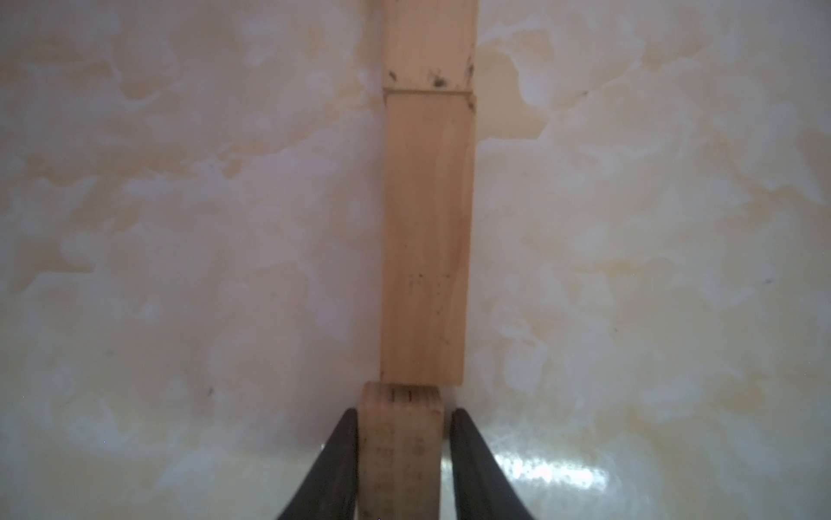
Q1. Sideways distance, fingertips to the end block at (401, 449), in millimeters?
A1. About 2 mm to the left.

